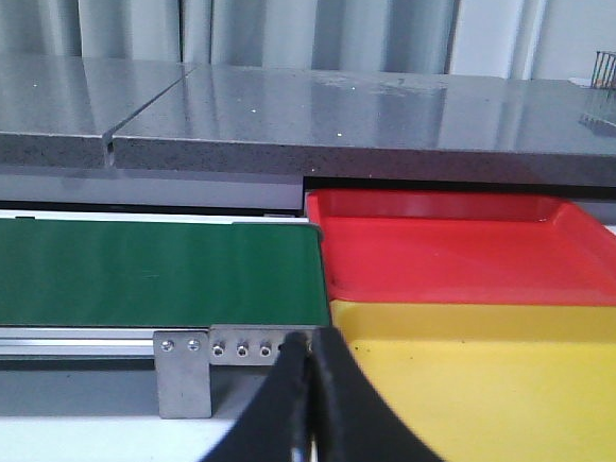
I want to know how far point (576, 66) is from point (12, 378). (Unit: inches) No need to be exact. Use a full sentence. Going straight from point (576, 66) to point (12, 378) covers 48 in.
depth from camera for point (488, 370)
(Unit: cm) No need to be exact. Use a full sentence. Relative to the camera, point (488, 370) sits at a depth of 40 cm.
